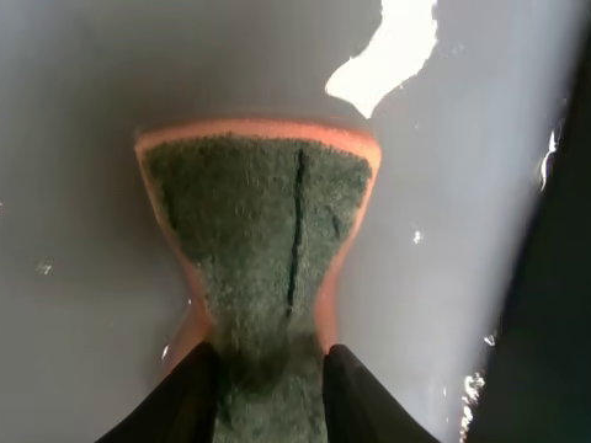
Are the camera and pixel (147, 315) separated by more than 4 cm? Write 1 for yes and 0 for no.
1

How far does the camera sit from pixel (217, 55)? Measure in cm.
Looks like 9.1 cm.

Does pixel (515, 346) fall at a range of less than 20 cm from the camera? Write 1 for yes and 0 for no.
1

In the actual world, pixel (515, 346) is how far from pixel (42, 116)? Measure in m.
I'd say 0.139 m.

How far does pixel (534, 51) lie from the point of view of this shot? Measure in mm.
I'd say 101 mm.

